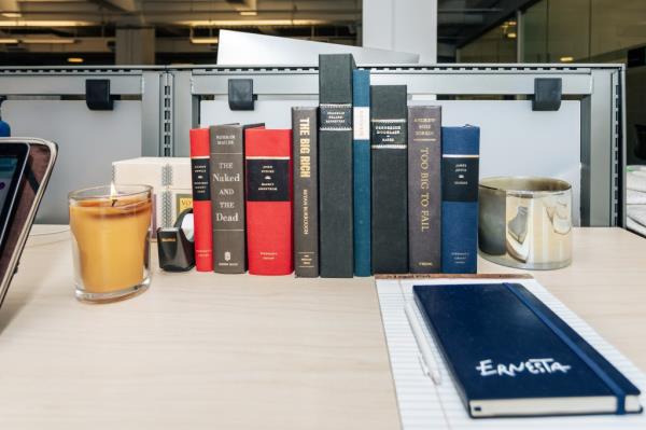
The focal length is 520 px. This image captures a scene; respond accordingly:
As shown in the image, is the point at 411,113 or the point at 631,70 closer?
the point at 411,113

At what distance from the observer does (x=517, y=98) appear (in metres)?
1.18

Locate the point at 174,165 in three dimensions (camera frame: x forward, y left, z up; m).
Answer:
(0.97, 0.28, 0.09)

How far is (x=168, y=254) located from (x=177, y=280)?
0.18ft

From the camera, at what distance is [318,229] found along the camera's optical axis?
2.59 ft

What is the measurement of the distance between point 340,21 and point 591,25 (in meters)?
4.20

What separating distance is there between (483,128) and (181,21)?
741 cm

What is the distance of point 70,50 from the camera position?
10211 millimetres

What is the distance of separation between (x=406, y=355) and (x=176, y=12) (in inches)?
309

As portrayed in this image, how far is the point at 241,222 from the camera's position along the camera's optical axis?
802 millimetres

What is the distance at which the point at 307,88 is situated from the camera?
118 cm

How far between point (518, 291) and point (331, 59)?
16.3 inches

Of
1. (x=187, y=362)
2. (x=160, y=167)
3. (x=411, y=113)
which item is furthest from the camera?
(x=160, y=167)

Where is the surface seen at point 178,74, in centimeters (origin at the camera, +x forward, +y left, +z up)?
(122, 34, 33)

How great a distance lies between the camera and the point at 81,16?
7609 millimetres

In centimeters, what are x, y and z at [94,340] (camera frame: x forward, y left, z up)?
(56, 25, -14)

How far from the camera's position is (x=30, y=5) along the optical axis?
24.2 ft

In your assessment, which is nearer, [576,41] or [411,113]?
[411,113]

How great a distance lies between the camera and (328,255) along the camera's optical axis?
0.79 m

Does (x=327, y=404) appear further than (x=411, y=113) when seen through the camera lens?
No

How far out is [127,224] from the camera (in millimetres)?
688

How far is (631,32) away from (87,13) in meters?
7.04

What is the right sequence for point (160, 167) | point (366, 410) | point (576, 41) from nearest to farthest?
point (366, 410), point (160, 167), point (576, 41)
